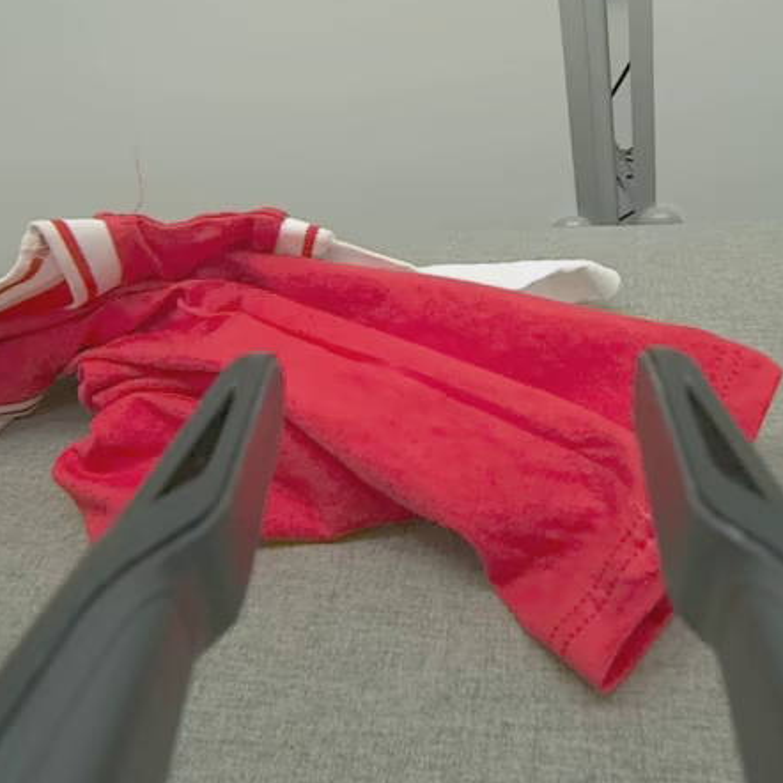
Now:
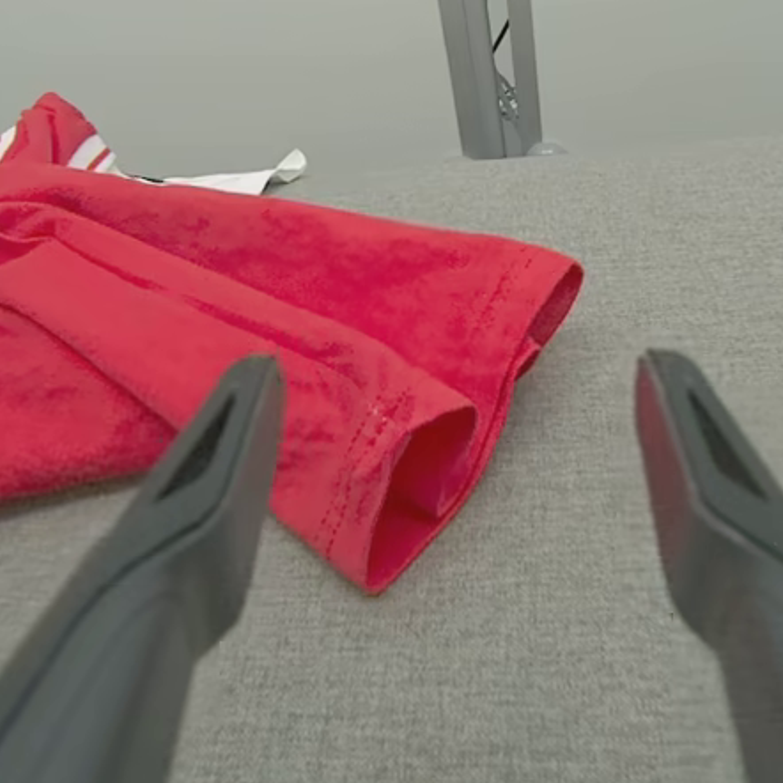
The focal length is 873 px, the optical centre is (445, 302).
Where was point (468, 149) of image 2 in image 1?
[584, 211]
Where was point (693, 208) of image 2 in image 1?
out of view
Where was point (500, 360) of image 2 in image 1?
hidden
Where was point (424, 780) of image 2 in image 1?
out of view
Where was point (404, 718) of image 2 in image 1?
[606, 733]
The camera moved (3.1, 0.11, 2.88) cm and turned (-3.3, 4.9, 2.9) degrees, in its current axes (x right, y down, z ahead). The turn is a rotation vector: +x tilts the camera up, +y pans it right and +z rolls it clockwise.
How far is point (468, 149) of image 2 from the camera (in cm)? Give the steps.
Match in image 1: (584, 211)
Lens distortion: small
Corrected for the turn = (584, 211) rotated by (3.3, -4.9, -2.9) degrees = (503, 156)
Disparity in x = 503 - 468 = 35 px
Pixels from centre = 503 - 445 = 58 px
Depth = (focal length × move right - pixels from centre × move ahead) / disparity = (873 × 3.1 - 58 × 2.88) / 35 = (2706.3 - 167.04) / 35 = 2539.26 / 35 = 72.6 cm
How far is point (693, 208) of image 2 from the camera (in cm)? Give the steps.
Match in image 1: out of view, so can't triangulate
Estimated depth ≈ 33.0 cm
